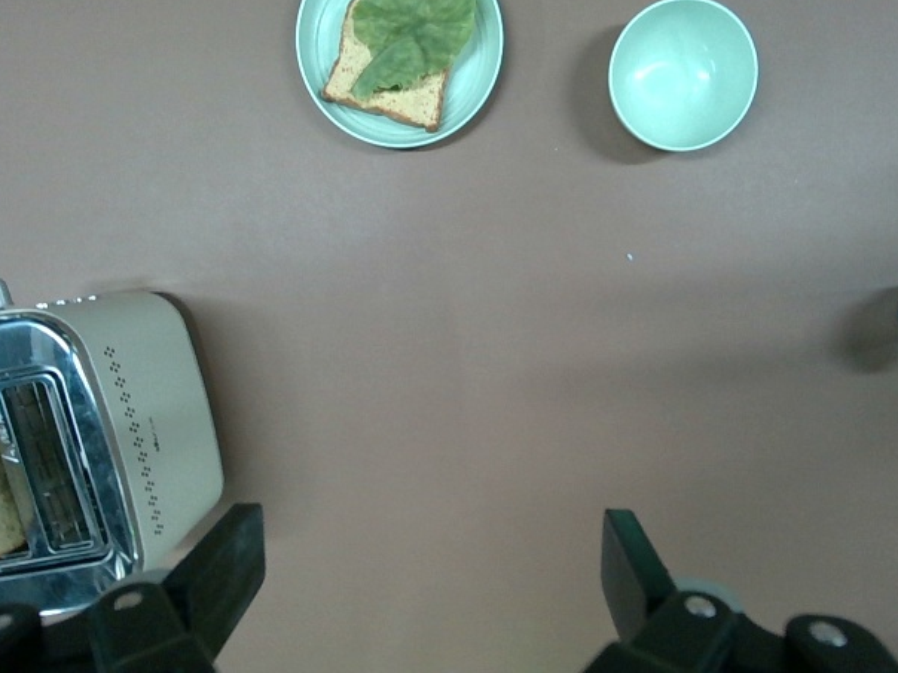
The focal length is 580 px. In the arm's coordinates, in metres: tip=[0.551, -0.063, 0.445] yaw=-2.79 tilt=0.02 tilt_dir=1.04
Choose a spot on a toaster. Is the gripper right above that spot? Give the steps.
Toaster: pixel (106, 458)
Where the gripper would land: (468, 338)
Error right in the image ≈ -0.282 m
Error up in the image ≈ -0.069 m
Image right, in the arm's axes = (cos(yaw), sin(yaw)) = (cos(-2.79), sin(-2.79)) = (-0.939, -0.344)
Image up, in the arm's axes = (-sin(yaw), cos(yaw)) = (0.344, -0.939)
Move = error right × image right + error up × image up = -0.282 × (-0.939, -0.344) + (-0.069) × (0.344, -0.939) = (0.241, 0.162) m
Goal = tip + move = (0.551, -0.063) + (0.241, 0.162) = (0.792, 0.099) m
Length of the move = √(0.241² + 0.162²) = 0.290 m
Lined up (within 0.02 m)? 0.290 ≥ 0.02, so no
